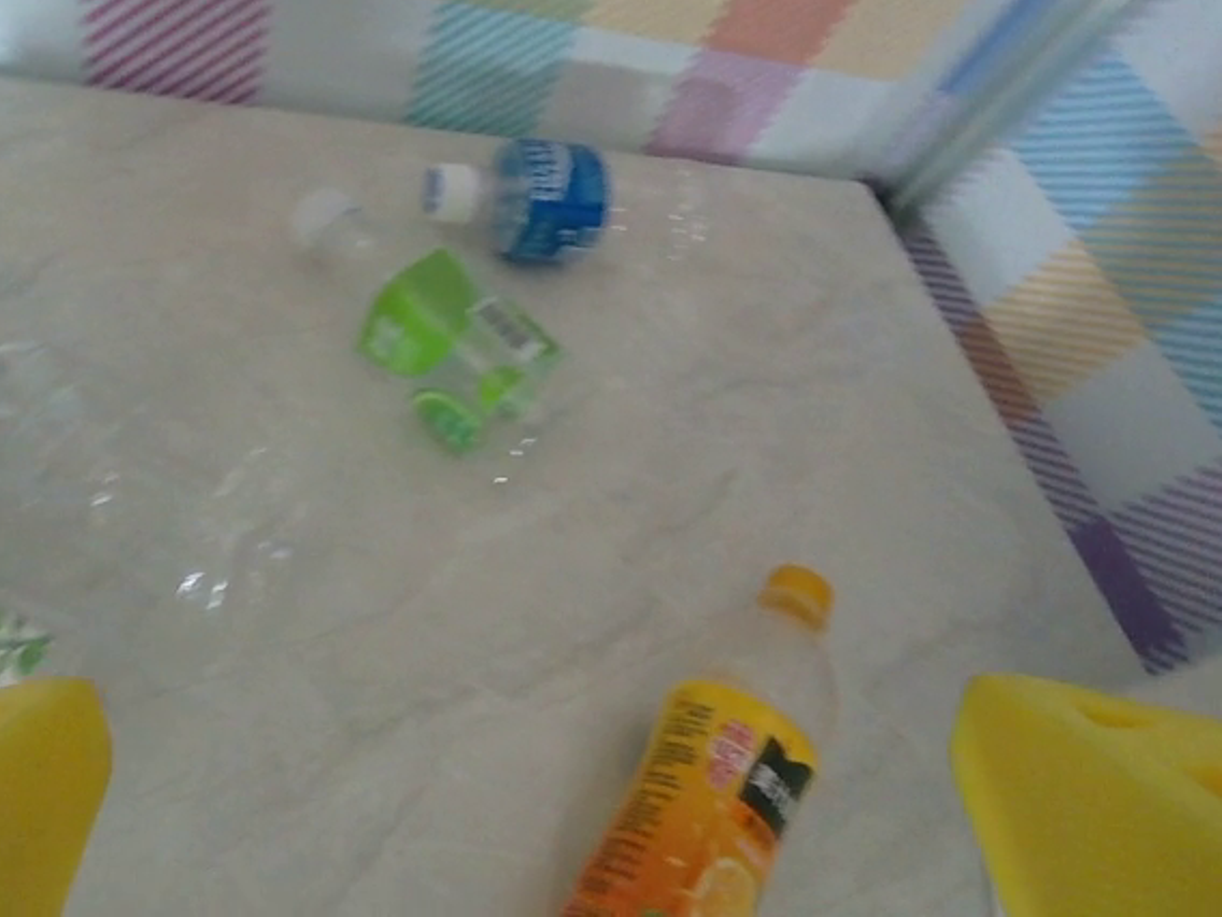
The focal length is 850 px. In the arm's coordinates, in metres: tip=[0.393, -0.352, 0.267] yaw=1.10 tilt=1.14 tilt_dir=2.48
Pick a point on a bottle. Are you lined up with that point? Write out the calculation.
Bottle: pixel (689, 847)
Spot straight below the gripper: below the image
Offset right in the image ≈ 0.133 m
Offset up in the image ≈ 0.024 m
Image right, in the arm's axes = (cos(yaw), sin(yaw)) = (cos(1.10), sin(1.10)) = (0.454, 0.891)
Image up, in the arm's axes = (-sin(yaw), cos(yaw)) = (-0.891, 0.454)
Move = offset right × image right + offset up × image up = 0.133 × (0.454, 0.891) + 0.024 × (-0.891, 0.454) = (0.039, 0.129) m
Goal = tip + move = (0.393, -0.352) + (0.039, 0.129) = (0.432, -0.223) m
Length of the move = √(0.039² + 0.129²) = 0.135 m
Lined up (within 0.02 m)? 0.135 ≥ 0.02, so no
